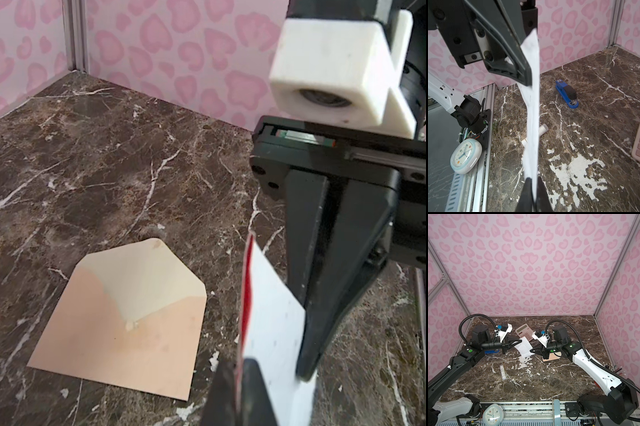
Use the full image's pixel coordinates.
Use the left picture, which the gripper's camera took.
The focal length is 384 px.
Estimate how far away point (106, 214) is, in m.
0.535
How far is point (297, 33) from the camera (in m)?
0.117
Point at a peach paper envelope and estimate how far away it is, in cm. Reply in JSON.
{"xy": [122, 322], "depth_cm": 42.4}
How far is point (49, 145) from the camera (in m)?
0.621
